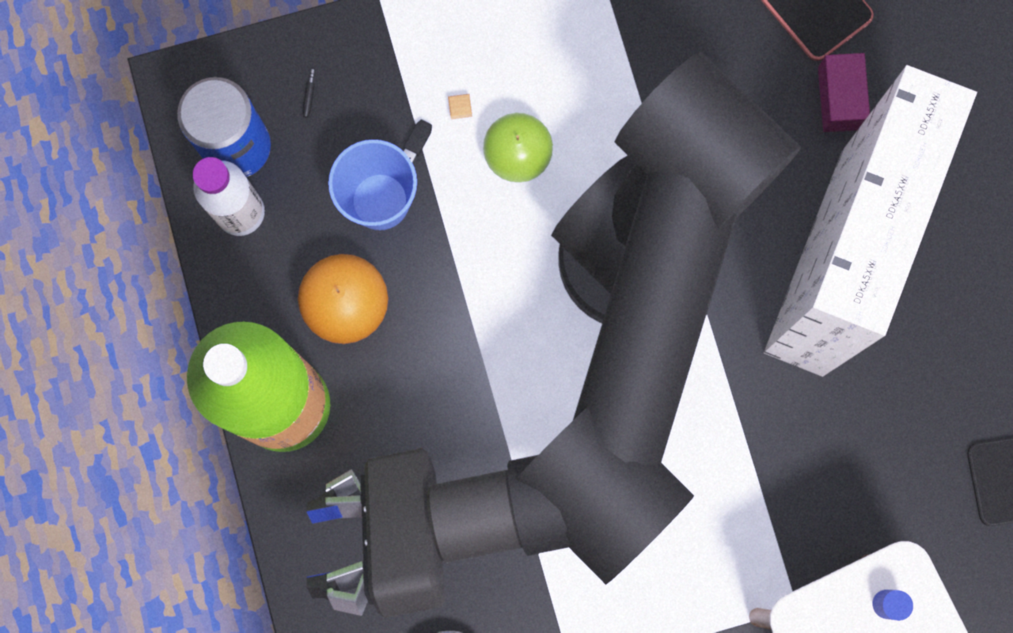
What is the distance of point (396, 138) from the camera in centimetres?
158.8

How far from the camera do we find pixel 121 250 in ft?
7.299

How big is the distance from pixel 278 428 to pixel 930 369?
615 mm

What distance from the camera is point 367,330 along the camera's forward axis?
4.954 feet

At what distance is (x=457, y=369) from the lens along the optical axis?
1553 mm

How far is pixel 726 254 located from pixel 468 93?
29.0cm

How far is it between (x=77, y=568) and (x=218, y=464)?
22.6 centimetres

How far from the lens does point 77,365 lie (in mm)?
2201

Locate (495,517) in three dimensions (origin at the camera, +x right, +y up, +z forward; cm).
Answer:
(-0.9, -16.1, 131.8)

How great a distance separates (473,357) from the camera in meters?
1.555

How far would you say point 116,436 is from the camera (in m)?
2.186

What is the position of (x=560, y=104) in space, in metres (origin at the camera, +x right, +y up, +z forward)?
(0.052, 0.205, 1.591)

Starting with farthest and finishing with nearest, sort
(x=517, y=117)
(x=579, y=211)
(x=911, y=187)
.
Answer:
1. (x=517, y=117)
2. (x=579, y=211)
3. (x=911, y=187)

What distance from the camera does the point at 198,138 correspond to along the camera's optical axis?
1.465 m

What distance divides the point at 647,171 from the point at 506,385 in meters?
0.307

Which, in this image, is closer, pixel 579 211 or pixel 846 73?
pixel 579 211

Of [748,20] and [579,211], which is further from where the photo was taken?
[748,20]

